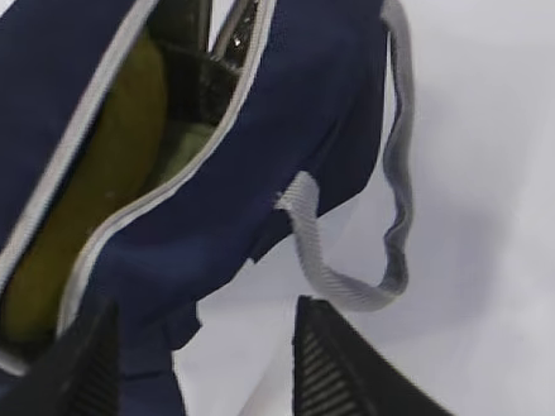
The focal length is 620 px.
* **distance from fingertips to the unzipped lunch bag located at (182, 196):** 13.1 centimeters
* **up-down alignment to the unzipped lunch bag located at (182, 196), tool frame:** down by 2.4 centimeters
